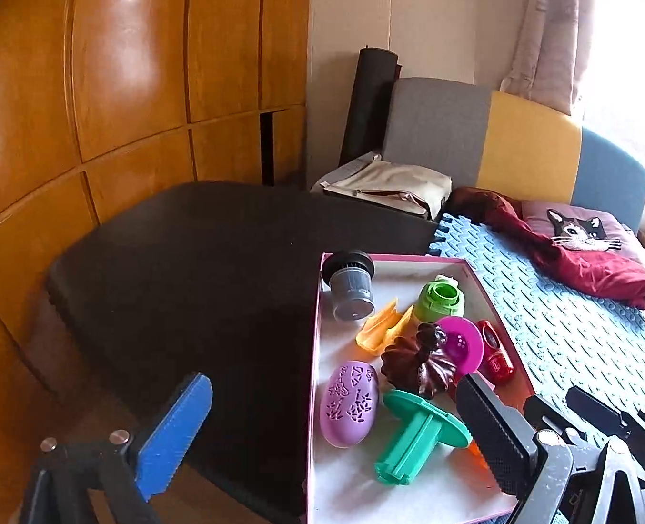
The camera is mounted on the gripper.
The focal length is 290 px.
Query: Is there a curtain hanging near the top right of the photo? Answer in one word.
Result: Yes
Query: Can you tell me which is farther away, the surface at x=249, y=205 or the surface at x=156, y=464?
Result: The surface at x=249, y=205
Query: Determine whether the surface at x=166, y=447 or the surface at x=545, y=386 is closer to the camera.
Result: The surface at x=166, y=447
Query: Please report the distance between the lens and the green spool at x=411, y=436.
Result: Approx. 0.160 meters
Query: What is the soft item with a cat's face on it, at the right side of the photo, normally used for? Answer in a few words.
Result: Resting your head on
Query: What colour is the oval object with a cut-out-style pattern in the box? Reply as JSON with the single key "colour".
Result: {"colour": "purple"}
